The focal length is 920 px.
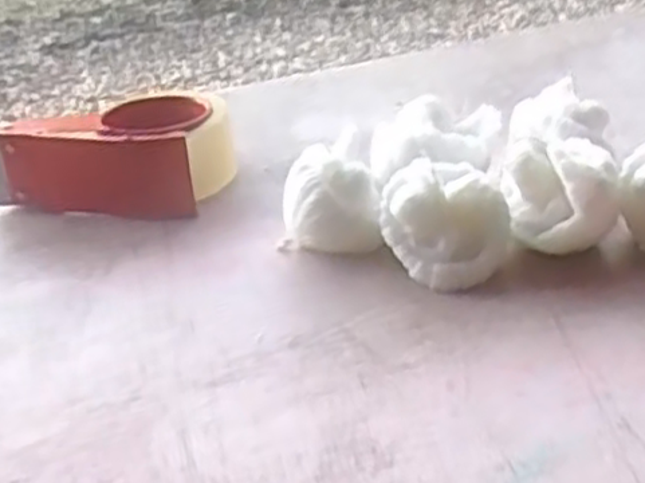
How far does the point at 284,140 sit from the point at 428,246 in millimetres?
240

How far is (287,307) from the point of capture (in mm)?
521

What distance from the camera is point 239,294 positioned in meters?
0.533

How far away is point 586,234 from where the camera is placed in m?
0.514

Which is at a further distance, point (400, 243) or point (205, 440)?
point (400, 243)

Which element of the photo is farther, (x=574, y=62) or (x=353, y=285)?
(x=574, y=62)

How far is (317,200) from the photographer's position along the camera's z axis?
0.533 metres

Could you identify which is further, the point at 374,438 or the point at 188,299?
the point at 188,299

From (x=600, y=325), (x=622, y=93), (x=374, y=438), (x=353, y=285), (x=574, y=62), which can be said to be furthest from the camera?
(x=574, y=62)

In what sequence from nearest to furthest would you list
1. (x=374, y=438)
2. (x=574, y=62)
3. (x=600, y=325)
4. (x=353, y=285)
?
(x=374, y=438) → (x=600, y=325) → (x=353, y=285) → (x=574, y=62)

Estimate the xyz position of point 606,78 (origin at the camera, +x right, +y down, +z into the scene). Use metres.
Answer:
(0.238, -0.136, 0.762)

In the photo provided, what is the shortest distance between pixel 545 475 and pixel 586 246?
169 millimetres

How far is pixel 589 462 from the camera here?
0.398 metres

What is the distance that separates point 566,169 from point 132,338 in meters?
0.253

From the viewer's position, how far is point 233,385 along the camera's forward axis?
46.8 centimetres

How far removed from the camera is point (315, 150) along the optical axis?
548 millimetres

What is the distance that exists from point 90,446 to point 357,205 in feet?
0.647

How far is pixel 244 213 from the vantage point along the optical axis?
0.618 metres

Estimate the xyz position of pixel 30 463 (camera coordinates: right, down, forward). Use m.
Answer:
(-0.135, 0.102, 0.433)

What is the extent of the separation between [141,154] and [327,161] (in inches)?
5.96

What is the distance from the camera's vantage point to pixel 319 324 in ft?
1.654

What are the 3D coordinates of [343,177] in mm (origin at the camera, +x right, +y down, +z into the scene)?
(12, -37, 535)

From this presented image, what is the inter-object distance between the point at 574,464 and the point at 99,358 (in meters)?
0.250
